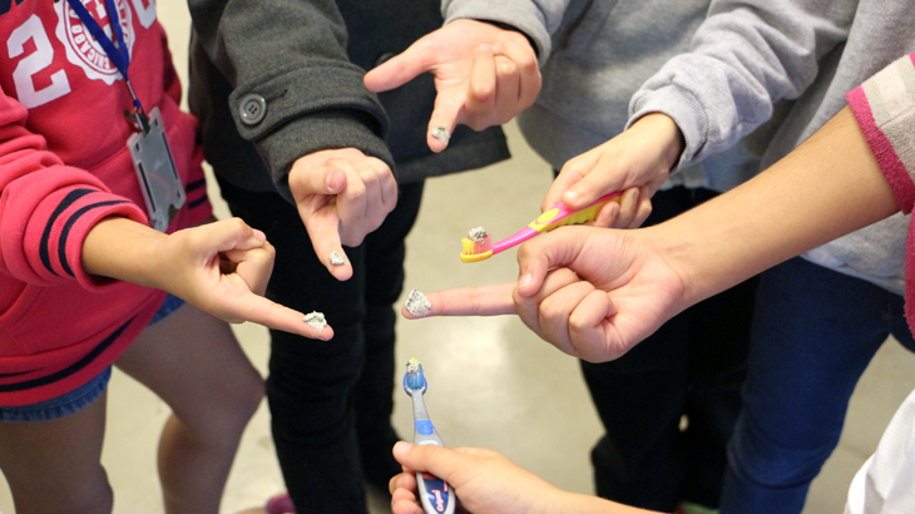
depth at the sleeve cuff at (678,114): 70.8 centimeters.
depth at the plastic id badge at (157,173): 75.6 centimeters.
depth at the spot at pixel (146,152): 74.1 centimeters.
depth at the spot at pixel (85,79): 68.7 centimeters.
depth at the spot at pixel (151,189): 74.6 centimeters.
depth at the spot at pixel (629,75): 81.8 centimeters.
